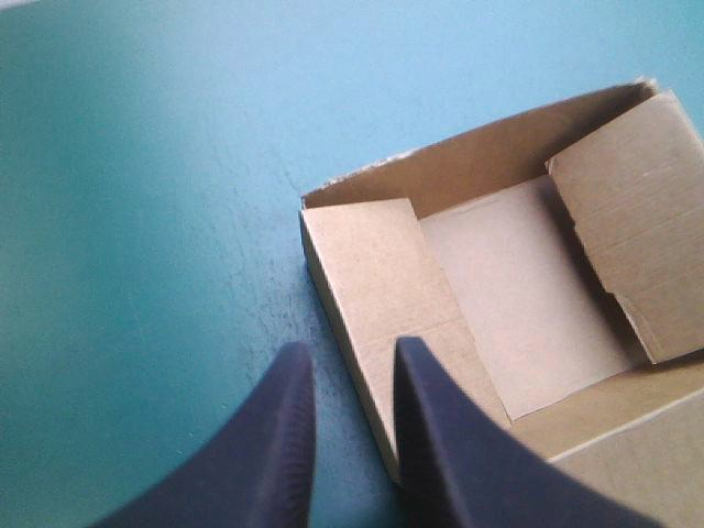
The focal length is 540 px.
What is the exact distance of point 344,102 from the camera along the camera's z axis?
0.53 metres

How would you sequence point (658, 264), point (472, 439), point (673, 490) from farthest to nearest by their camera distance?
point (658, 264)
point (673, 490)
point (472, 439)

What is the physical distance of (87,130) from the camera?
0.50 metres

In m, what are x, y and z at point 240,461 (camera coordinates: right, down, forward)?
(-0.014, 0.030, 0.073)

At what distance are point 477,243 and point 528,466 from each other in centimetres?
41.6

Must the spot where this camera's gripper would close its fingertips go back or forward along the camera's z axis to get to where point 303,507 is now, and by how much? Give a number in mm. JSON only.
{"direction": "back", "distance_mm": 21}

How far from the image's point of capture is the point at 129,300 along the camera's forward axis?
1.465 ft

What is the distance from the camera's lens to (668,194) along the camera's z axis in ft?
1.23

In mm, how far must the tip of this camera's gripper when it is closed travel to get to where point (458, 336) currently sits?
270

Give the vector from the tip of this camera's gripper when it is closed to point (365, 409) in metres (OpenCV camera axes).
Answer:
(0.012, 0.095, 0.279)

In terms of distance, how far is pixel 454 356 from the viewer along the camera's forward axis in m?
0.37

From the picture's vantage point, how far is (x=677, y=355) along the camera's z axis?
1.264 ft

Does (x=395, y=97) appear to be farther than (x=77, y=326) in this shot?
Yes

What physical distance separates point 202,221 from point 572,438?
0.33 m

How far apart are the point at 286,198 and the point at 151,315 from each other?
150mm

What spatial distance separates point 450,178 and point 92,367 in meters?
0.31

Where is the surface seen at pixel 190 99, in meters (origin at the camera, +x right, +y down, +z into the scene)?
(-0.149, -0.131, 0.520)

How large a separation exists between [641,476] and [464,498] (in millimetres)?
318

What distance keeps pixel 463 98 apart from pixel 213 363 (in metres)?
0.34

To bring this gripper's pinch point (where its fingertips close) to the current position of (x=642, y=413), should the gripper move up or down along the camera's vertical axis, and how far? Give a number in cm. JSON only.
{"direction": "down", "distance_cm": 7.6}

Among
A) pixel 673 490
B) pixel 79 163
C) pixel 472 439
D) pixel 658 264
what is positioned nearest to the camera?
pixel 472 439

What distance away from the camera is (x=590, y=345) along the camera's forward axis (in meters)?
0.45

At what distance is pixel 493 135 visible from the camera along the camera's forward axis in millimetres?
379

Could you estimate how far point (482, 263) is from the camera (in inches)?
18.49

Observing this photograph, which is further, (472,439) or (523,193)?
(523,193)

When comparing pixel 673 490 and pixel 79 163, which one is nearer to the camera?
pixel 673 490

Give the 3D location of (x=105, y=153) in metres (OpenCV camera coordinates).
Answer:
(-0.219, -0.076, 0.495)
